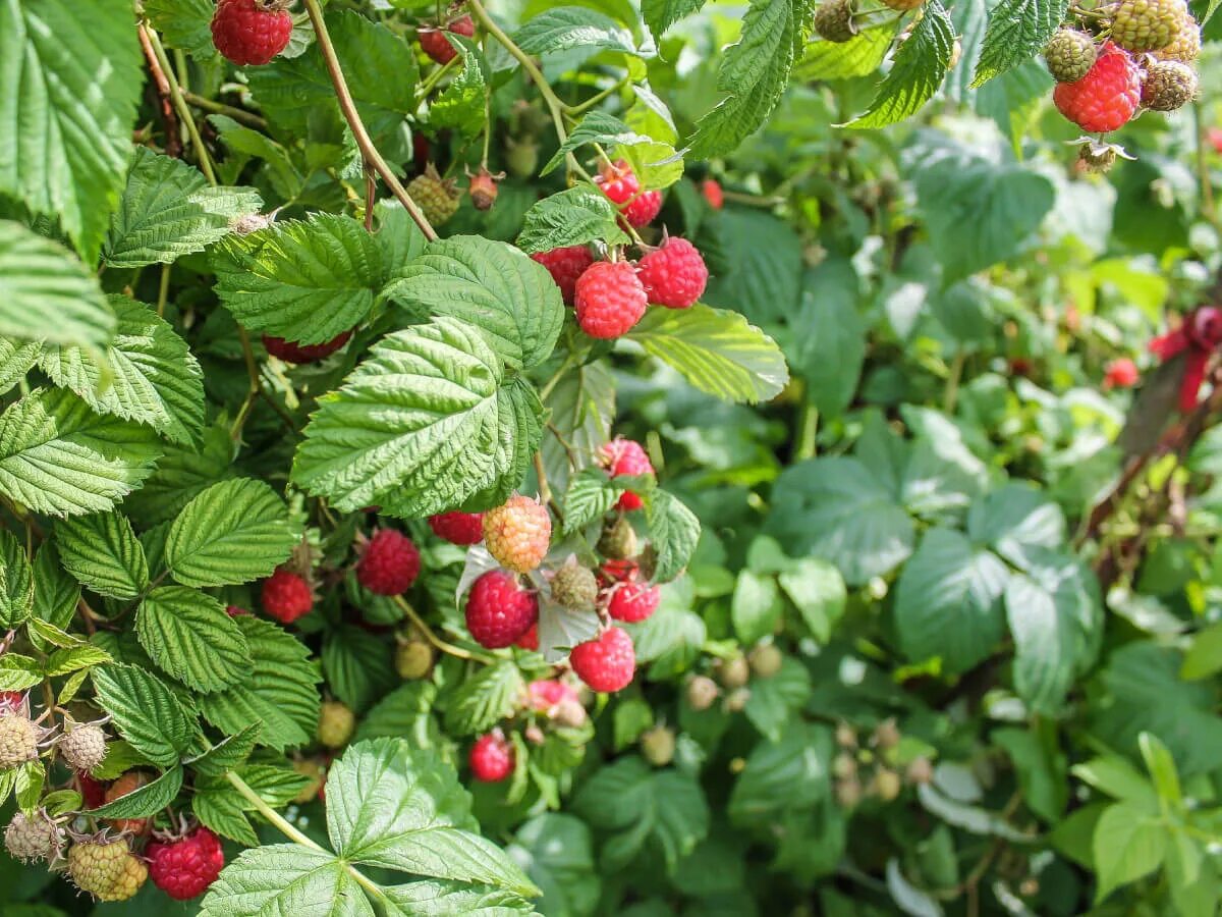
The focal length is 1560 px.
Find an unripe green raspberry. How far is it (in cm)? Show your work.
Pixel: (106, 869)
Opposite edges: (68, 856), (143, 881)
Apparent size = sqrt((143 - 68)^2 + (881 - 856)^2) = 79 px
Real size: about 1.9 cm
Distance = focal length * real size / apparent size = 1560 * 1.9 / 79 = 37.5 cm
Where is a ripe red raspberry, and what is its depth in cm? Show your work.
Pixel: (1102, 93)
Opposite edges: (1070, 120), (1134, 63)
Apparent size = sqrt((1134 - 1070)^2 + (120 - 63)^2) = 86 px
Real size: about 2.1 cm
Distance = focal length * real size / apparent size = 1560 * 2.1 / 86 = 38.1 cm
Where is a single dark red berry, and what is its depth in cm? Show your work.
Pixel: (303, 349)
Opposite edges: (267, 349), (347, 341)
Apparent size = sqrt((347 - 267)^2 + (349 - 341)^2) = 80 px
Real size: about 2.2 cm
Distance = focal length * real size / apparent size = 1560 * 2.2 / 80 = 42.9 cm
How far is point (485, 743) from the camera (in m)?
0.509
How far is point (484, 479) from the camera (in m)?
0.360
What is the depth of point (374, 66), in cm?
42.3
